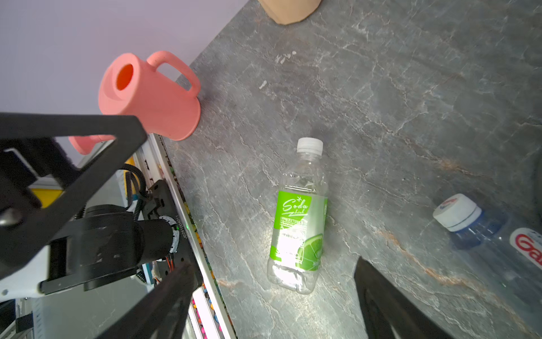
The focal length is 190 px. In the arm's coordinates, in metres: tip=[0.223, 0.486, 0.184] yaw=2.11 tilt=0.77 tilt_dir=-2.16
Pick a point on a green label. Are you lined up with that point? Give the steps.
Green label: pixel (300, 214)
Where the gripper would land if lowered vertically: (314, 236)
Error right in the image ≈ -0.014 m
Error up in the image ≈ 0.021 m
Image right, in the arm's axes = (cos(yaw), sin(yaw)) = (cos(2.11), sin(2.11)) = (-0.513, 0.858)
Image up, in the arm's axes = (-sin(yaw), cos(yaw)) = (-0.858, -0.513)
Move = error right · image right + error up · image up = -0.014 · (-0.513, 0.858) + 0.021 · (-0.858, -0.513) = (-0.011, -0.023) m
New position = tip + move = (0.223, 0.486) + (-0.011, -0.023) = (0.212, 0.463) m
Distance to move = √((-0.011)² + (-0.023)²) = 0.025 m
Lined up (within 0.02 m)? 0.025 ≥ 0.02, so no
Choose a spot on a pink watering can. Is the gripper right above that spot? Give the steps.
Pink watering can: pixel (138, 92)
Where the gripper would land if lowered vertically: (314, 236)
Error right in the image ≈ -0.230 m
Error up in the image ≈ 0.177 m
Image right, in the arm's axes = (cos(yaw), sin(yaw)) = (cos(2.11), sin(2.11)) = (-0.513, 0.858)
Image up, in the arm's axes = (-sin(yaw), cos(yaw)) = (-0.858, -0.513)
Move = error right · image right + error up · image up = -0.230 · (-0.513, 0.858) + 0.177 · (-0.858, -0.513) = (-0.034, -0.288) m
New position = tip + move = (0.223, 0.486) + (-0.034, -0.288) = (0.189, 0.198) m
Distance to move = √((-0.034)² + (-0.288)²) = 0.290 m
Lined up (within 0.02 m)? 0.290 ≥ 0.02, so no
